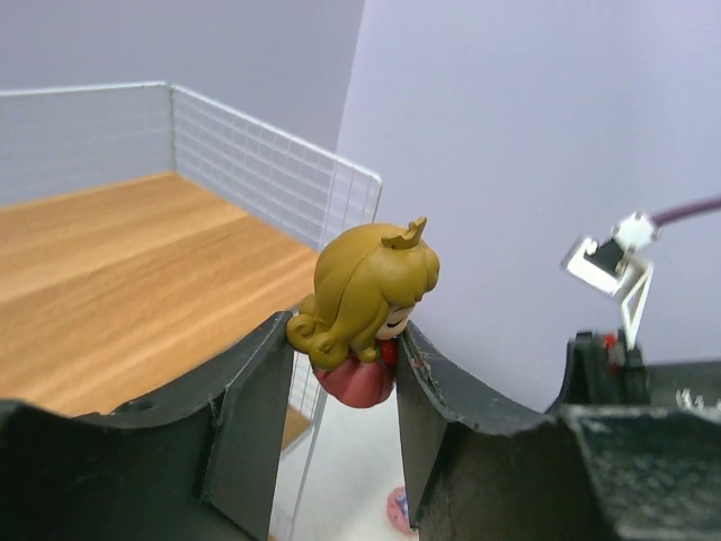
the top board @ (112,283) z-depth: 23.9 cm
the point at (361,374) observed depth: 13.4 cm
